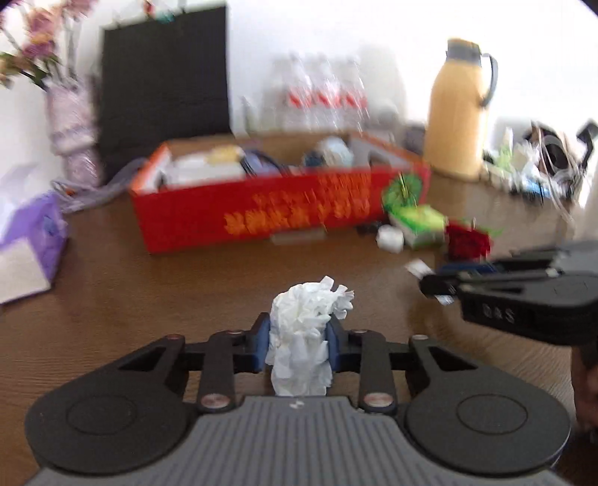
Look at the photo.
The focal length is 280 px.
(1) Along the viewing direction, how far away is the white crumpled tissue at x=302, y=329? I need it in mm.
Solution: 127 mm.
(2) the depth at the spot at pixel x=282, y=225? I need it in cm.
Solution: 28.1 cm.
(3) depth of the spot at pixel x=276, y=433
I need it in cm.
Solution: 4.9 cm.
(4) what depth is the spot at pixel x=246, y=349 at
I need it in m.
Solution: 0.096 m.
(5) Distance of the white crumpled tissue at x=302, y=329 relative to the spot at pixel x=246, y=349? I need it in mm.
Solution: 38 mm.
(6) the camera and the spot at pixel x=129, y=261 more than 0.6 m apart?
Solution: No.
